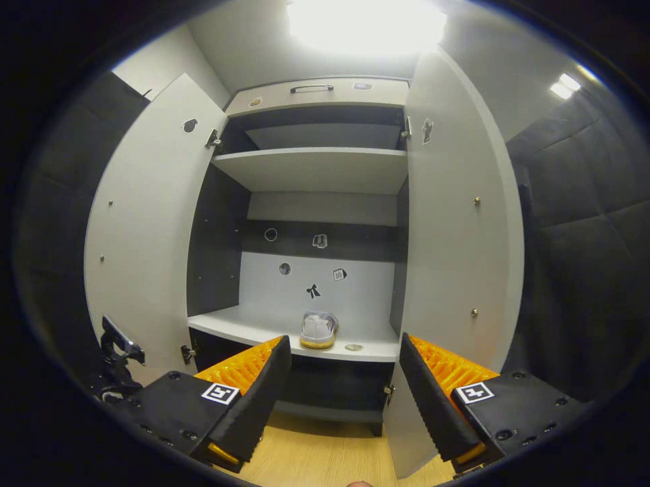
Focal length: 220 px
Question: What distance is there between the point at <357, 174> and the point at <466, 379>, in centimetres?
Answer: Approx. 52.9 cm.

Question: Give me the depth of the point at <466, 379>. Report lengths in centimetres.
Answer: Approx. 6.9 cm.

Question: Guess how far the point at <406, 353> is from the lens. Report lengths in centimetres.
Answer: Approx. 12.4 cm.

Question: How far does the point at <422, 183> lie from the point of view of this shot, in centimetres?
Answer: Approx. 29.0 cm.

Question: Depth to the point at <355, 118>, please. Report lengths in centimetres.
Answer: Approx. 47.0 cm.

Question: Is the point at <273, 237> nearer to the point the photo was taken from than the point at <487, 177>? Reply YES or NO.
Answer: NO.

